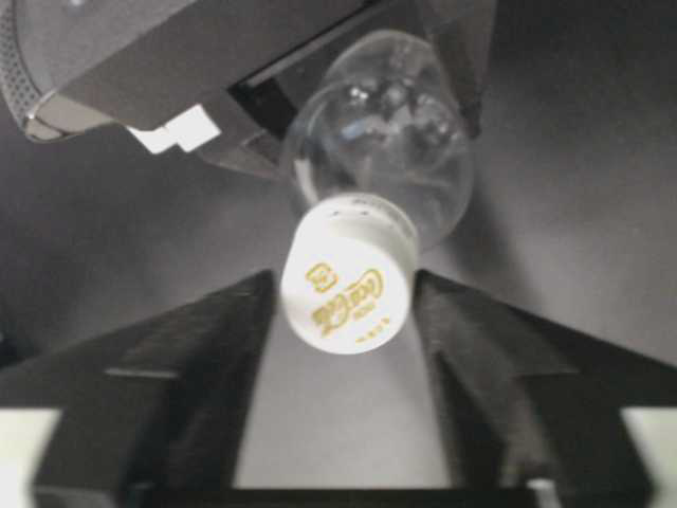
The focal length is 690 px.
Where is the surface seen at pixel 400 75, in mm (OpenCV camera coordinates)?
(22, -62, 226)

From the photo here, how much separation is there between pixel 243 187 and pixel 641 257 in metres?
0.206

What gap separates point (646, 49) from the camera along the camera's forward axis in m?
0.301

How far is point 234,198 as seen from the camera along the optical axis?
0.365m

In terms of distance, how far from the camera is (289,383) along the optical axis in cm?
41.6

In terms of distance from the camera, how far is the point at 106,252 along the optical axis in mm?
394

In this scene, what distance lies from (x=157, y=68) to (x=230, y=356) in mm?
60

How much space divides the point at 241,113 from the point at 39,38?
103 mm

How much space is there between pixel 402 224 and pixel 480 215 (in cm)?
19.1

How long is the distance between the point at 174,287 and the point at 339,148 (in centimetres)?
21.6

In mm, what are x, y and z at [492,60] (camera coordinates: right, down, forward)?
(72, -93, 313)

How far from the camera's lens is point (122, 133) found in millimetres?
358

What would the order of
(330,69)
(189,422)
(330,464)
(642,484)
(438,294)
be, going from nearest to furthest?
1. (642,484)
2. (189,422)
3. (438,294)
4. (330,69)
5. (330,464)

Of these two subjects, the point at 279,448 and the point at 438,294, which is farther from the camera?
the point at 279,448

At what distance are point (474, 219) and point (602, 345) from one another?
0.256 m

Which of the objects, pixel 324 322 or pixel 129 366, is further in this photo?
pixel 324 322

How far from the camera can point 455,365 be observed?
0.120 metres

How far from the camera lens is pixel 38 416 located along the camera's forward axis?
8.0cm

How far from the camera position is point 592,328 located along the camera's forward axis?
1.205 ft

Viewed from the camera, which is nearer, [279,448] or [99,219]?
[99,219]

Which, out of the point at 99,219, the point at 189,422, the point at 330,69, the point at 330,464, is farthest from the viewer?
the point at 330,464

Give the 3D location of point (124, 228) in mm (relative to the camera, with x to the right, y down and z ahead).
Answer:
(-117, -20, 384)

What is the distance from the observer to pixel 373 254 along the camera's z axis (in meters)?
0.151
